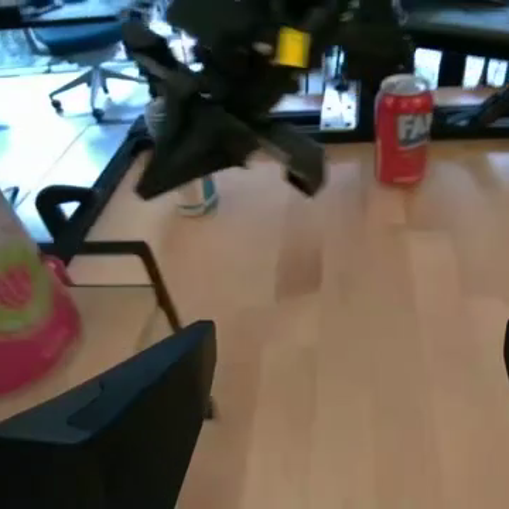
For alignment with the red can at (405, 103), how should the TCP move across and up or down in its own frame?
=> 96 mm right, 45 mm up
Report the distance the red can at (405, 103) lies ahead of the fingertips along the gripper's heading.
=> Approximately 434 mm
